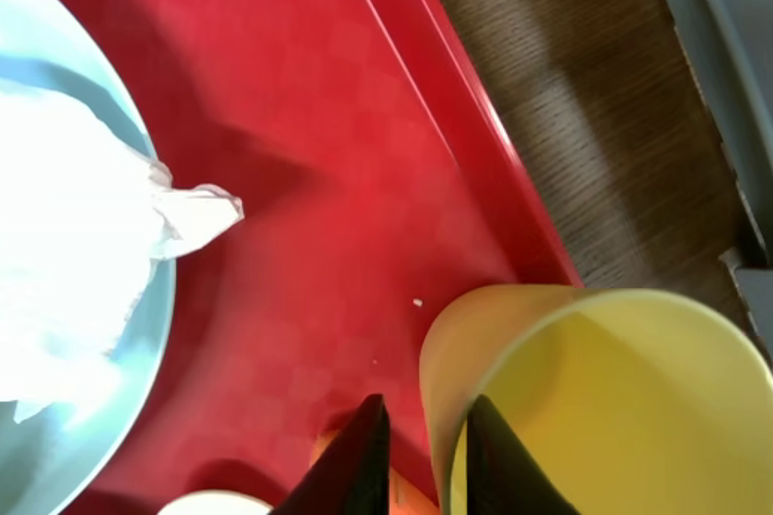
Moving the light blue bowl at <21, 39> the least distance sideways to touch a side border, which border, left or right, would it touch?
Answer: left
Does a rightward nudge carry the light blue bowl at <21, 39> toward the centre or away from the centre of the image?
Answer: toward the centre
